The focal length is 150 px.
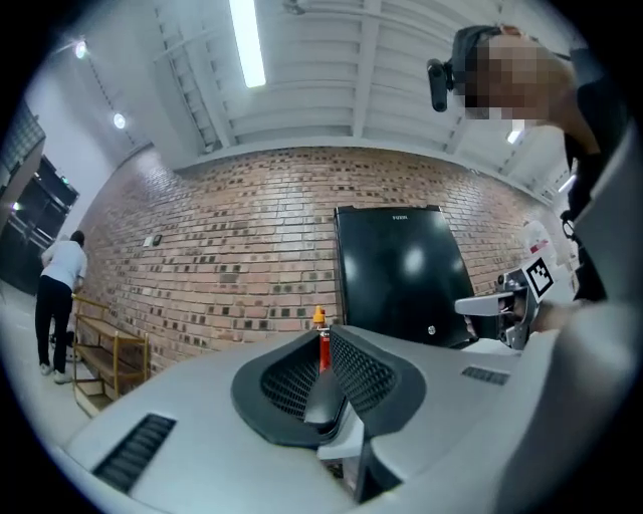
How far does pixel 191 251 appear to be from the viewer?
32.55 inches

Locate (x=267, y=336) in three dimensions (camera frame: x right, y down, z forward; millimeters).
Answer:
(-271, 394, 658)

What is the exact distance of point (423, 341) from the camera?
300mm

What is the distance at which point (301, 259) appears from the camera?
83.3 centimetres

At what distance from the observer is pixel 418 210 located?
47.4 centimetres

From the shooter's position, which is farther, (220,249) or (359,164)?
(359,164)

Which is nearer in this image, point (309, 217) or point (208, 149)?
point (309, 217)

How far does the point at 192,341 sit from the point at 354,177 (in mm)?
1568

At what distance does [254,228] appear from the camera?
2.991 ft

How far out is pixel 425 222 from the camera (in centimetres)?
45.1

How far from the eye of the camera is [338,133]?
5.237 ft

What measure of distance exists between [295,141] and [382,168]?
953mm

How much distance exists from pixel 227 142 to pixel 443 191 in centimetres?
238.1

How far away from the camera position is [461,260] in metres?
0.387

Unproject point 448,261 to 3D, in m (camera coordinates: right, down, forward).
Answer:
(0.380, 0.019, 0.387)

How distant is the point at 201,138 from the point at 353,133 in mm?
1891

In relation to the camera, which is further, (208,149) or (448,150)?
(448,150)

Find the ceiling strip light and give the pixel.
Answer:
(246, 41)
